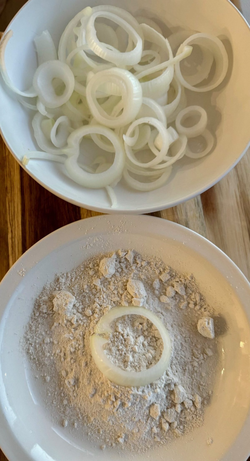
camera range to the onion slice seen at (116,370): 0.332 metres
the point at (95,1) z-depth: 0.303 metres
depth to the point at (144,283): 0.347 metres
